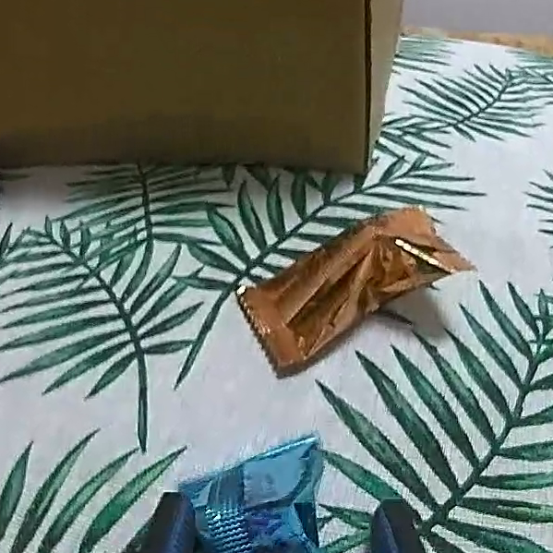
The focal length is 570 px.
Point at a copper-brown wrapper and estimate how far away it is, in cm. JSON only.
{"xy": [396, 252], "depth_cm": 15.7}
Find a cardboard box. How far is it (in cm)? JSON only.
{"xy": [222, 19], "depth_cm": 17.9}
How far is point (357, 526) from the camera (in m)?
0.131
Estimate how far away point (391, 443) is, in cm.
14.4
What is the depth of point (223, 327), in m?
0.175
